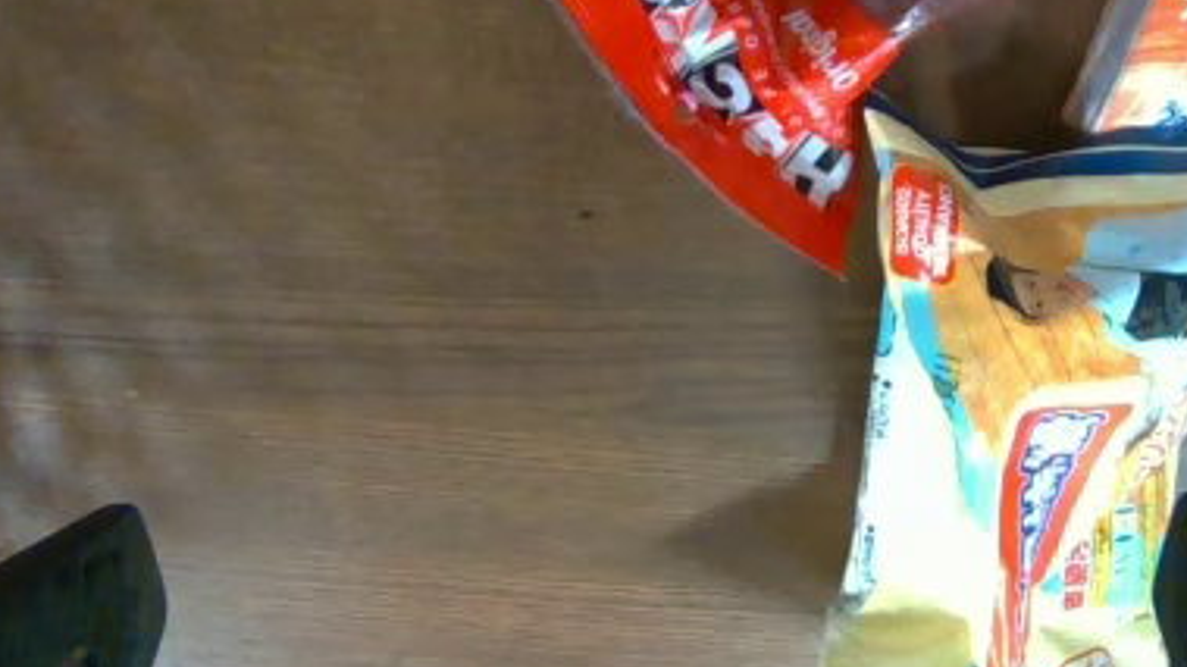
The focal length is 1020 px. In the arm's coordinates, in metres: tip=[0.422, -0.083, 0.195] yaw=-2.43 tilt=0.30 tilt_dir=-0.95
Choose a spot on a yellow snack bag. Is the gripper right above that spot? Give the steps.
Yellow snack bag: pixel (1085, 261)
Where the gripper would land: (645, 203)
Error right in the picture ≈ 0.107 m
Error up in the picture ≈ -0.005 m
Picture right, in the arm's axes = (cos(yaw), sin(yaw)) = (cos(-2.43), sin(-2.43)) = (-0.757, -0.653)
Picture up, in the arm's axes = (-sin(yaw), cos(yaw)) = (0.653, -0.757)
Move = error right × picture right + error up × picture up = 0.107 × (-0.757, -0.653) + (-0.005) × (0.653, -0.757) = (-0.084, -0.066) m
Goal = tip + move = (0.422, -0.083) + (-0.084, -0.066) = (0.338, -0.149) m
Distance to move = √((-0.084)² + (-0.066)²) = 0.107 m
Lined up (within 0.02 m)? 0.107 ≥ 0.02, so no
